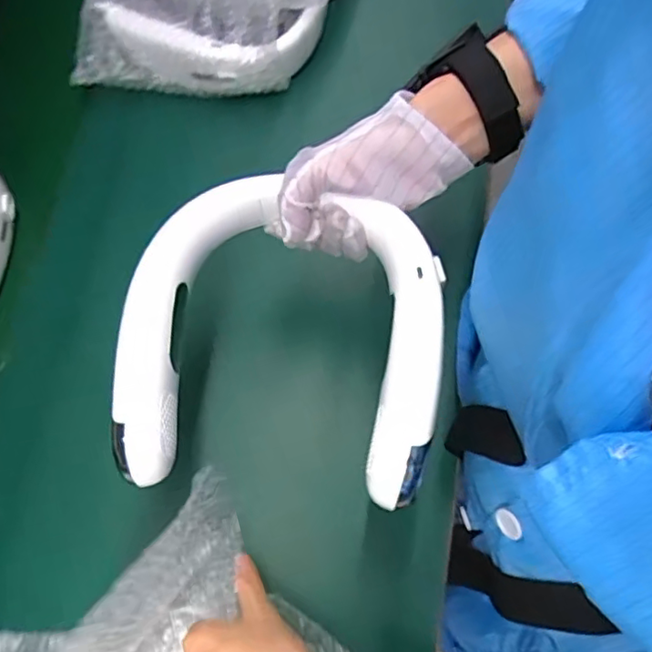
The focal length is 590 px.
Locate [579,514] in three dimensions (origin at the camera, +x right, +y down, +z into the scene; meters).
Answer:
(0.092, 0.069, 0.213)

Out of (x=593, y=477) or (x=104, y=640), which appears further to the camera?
(x=104, y=640)

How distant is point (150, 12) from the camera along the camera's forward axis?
0.572 metres

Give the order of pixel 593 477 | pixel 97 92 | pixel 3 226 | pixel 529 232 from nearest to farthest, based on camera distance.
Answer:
pixel 593 477 < pixel 529 232 < pixel 3 226 < pixel 97 92

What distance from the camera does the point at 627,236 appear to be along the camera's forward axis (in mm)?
227

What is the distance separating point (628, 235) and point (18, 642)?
1.531 ft

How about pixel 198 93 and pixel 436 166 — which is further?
pixel 198 93

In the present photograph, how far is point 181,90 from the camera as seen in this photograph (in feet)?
1.918

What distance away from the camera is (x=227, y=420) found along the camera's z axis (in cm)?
51.1

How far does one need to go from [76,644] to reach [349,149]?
0.325m

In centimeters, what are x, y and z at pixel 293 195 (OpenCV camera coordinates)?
(-2.1, -7.8, 37.8)

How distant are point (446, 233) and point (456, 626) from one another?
349mm

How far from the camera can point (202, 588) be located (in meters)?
0.381

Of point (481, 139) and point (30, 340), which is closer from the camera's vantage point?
point (481, 139)

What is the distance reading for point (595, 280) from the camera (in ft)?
0.780

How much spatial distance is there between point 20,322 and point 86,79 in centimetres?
23.1

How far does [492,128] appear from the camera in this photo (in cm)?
37.6

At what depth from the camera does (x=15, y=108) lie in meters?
0.893

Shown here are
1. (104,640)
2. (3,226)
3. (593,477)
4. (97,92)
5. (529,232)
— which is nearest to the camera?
(593,477)

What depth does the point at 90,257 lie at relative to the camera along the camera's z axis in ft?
1.933

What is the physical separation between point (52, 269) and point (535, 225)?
45.0 cm

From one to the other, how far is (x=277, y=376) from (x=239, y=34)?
0.305 metres

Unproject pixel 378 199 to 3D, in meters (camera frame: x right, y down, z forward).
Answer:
(0.032, -0.075, 0.380)
